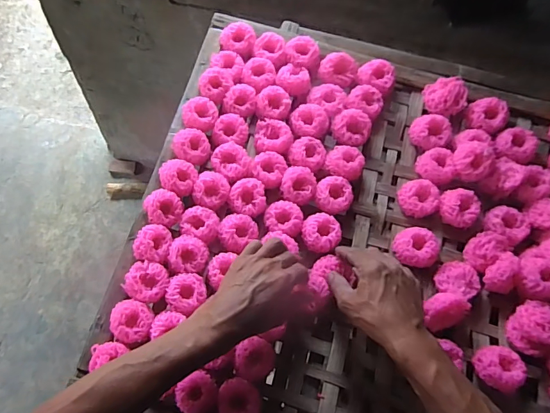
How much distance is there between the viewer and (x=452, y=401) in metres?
0.393

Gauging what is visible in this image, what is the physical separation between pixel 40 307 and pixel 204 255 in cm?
111.6

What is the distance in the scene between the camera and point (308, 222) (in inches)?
22.14

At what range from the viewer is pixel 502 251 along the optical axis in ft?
1.894

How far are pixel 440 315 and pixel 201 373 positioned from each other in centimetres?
29.5

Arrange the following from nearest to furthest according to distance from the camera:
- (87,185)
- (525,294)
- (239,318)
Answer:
1. (239,318)
2. (525,294)
3. (87,185)

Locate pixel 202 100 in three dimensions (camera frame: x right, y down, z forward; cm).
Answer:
(-10.9, -15.2, 60.3)

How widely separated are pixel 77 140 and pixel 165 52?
0.659 metres

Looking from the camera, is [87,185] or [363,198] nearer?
[363,198]

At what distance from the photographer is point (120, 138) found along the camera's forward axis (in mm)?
1439

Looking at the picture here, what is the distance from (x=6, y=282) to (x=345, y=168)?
1308mm

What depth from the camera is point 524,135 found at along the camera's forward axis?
0.641 meters

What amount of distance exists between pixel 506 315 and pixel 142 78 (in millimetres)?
1057

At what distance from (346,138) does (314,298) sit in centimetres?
24.2

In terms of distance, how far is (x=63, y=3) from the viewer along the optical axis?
0.950 m

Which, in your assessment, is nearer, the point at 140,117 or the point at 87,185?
the point at 140,117

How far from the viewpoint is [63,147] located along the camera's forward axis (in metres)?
1.545

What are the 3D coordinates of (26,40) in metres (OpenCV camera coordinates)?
(-1.077, -0.719, 1.693)

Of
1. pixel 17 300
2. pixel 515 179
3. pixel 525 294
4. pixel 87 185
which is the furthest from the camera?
pixel 87 185

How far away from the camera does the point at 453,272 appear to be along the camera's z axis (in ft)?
1.842

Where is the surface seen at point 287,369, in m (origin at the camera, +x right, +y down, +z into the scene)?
(0.014, 0.207, 0.507)

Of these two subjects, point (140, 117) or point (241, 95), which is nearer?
point (241, 95)

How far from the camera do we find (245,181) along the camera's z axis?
56.8cm
